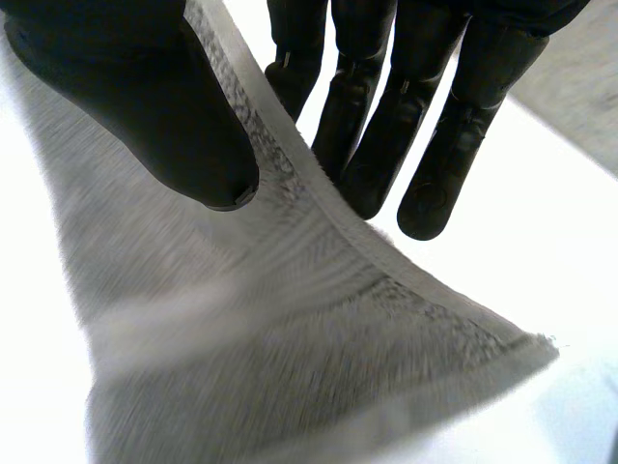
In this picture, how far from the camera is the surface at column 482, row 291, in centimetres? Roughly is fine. 30 cm
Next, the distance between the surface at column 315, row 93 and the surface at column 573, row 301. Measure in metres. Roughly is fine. 0.32 m
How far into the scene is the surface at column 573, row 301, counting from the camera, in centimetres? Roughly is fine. 33 cm
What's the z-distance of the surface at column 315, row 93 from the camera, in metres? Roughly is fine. 0.42 m
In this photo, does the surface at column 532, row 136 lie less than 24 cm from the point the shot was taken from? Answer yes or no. no
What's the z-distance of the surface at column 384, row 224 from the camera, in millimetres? 317 mm
